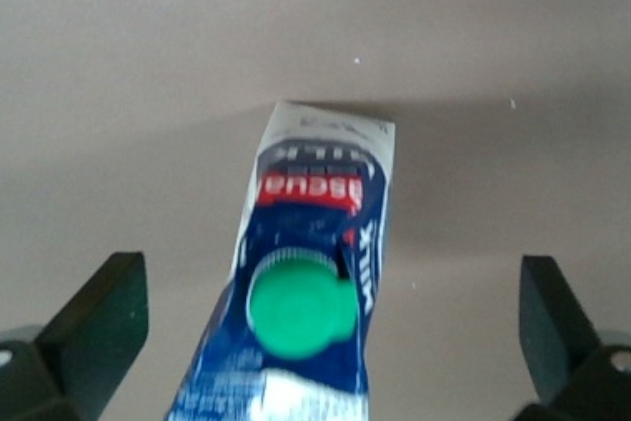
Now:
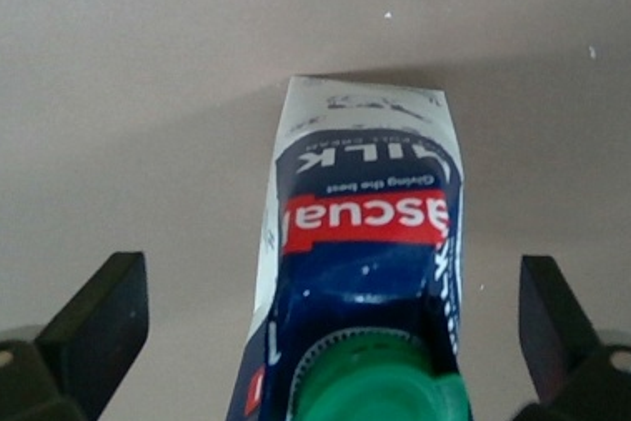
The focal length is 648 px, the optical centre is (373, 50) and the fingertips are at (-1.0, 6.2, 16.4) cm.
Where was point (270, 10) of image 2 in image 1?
[266, 48]
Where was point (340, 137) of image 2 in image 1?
[303, 142]
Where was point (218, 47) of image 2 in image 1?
[224, 72]
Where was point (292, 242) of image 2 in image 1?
[259, 201]
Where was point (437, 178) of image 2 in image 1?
[360, 173]
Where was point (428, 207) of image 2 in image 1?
[350, 187]
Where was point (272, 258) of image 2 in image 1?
[245, 223]
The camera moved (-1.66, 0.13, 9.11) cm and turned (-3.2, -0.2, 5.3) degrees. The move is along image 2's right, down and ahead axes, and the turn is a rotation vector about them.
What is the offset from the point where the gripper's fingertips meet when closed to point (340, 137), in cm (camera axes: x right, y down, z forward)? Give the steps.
In image 1: (303, 142)
Lens distortion: small
With the camera's turn undone = (303, 142) rotated by (3.2, 0.2, -5.3) degrees = (313, 111)
Parallax in x = 313 - 340 = -27 px
Pixels from centre = 313 - 373 = -60 px
Depth = (focal length * move right - pixels from centre * move ahead) / parallax = (648 * (-1.66) - (-60) * 9.11) / (-27) = (-1075.68 - (-546.6)) / (-27) = -529.08 / (-27) = 19.6 cm
Right of the camera = (x - centre x) * depth / focal length = (340 - 373) * 19.6 / 648 = -1.0 cm
Down from the camera = (y - centre y) * depth / focal length = (137 - 50) * 19.6 / 648 = 2.6 cm
From the fingertips = (right, down, depth) - fingertips = (-1.0, 2.6, 19.6) - (-1.0, 6.2, 16.4) = (0.0, -3.6, 3.2) cm
Between the fingers? no
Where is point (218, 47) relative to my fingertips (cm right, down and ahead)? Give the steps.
In image 1: (224, 72)
Lens distortion: small, but the point shifts too little to triangulate reliably
Depth by eye ≈ 30.8 cm
Right of the camera = (x - centre x) * depth / focal length = (218 - 373) * 30.8 / 648 = -7.4 cm
Down from the camera = (y - centre y) * depth / focal length = (47 - 50) * 30.8 / 648 = -0.1 cm
From the fingertips = (right, down, depth) - fingertips = (-7.4, -0.1, 30.8) - (-1.0, 6.2, 16.4) = (-6.4, -6.3, 14.4) cm
Between the fingers? no
